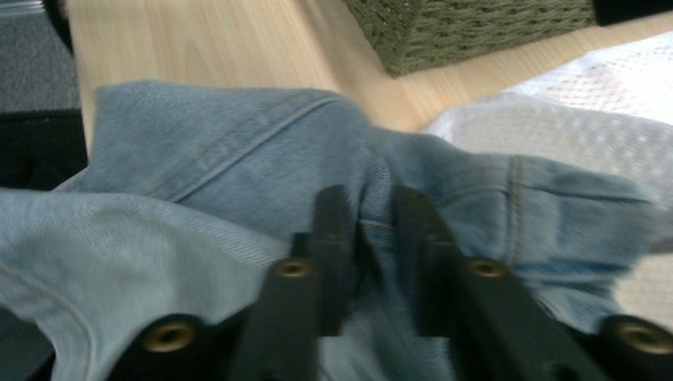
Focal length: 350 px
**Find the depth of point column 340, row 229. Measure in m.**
0.079 m.

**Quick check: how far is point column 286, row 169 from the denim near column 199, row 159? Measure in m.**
0.039 m.

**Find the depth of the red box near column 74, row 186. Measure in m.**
Not in this picture.

